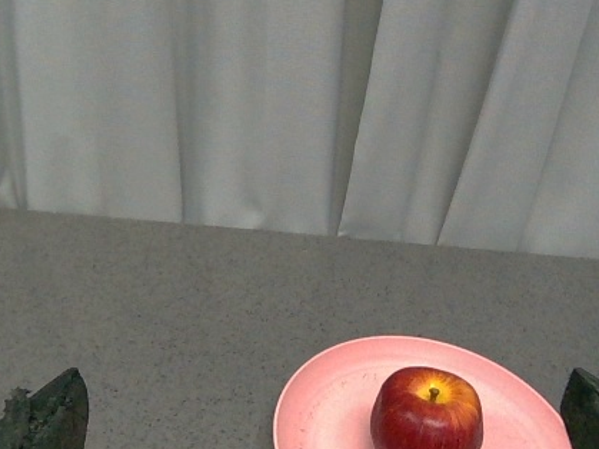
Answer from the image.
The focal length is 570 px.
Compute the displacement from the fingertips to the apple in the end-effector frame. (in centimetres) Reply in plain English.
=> 9.3 centimetres to the right, 19.8 centimetres down and 19.5 centimetres forward, gripper frame.
